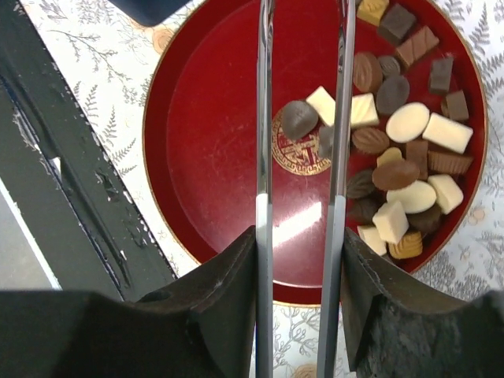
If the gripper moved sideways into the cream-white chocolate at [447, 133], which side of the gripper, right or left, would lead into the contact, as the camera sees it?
right
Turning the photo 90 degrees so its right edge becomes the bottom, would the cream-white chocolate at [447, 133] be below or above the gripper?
below
